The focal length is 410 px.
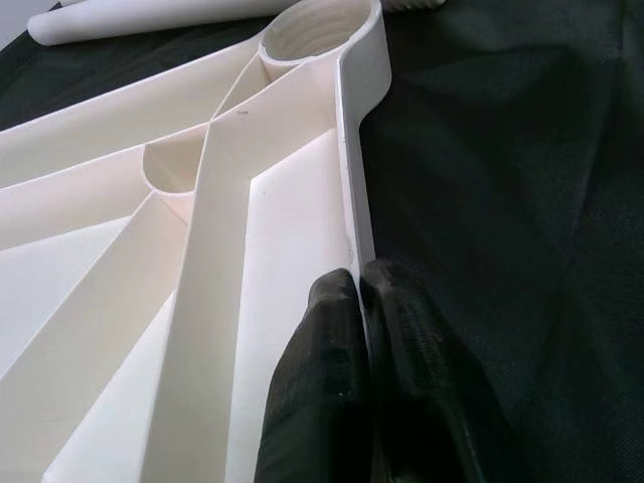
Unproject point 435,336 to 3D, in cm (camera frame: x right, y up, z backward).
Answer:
(1.7, -1.5, -6.5)

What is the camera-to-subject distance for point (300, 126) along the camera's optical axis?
0.18m

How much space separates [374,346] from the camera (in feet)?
0.24

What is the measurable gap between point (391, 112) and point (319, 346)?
14.8cm

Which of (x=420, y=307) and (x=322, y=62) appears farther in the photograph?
(x=322, y=62)

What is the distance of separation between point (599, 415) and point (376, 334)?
68 mm

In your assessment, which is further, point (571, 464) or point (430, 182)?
point (430, 182)

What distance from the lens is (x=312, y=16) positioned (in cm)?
20.3

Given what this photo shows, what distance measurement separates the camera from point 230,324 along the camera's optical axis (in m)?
0.14

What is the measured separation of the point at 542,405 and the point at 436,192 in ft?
0.27

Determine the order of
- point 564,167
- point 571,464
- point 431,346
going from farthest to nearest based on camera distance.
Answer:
1. point 564,167
2. point 571,464
3. point 431,346

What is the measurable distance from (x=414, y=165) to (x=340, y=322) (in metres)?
0.11

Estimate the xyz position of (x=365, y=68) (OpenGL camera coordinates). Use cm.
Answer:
(1.7, 7.3, -17.3)

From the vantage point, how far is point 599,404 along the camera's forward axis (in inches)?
3.95

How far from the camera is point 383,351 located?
6.8 centimetres

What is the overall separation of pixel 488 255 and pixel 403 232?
0.099ft

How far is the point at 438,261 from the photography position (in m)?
0.14

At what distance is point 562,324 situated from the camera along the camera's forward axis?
0.378 ft

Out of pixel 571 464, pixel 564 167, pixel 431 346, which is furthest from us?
pixel 564 167

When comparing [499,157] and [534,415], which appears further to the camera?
[499,157]

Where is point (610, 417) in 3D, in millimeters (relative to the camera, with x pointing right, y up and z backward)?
(68, -42, -98)

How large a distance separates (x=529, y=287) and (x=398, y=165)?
71 mm

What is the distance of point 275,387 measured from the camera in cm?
6.6
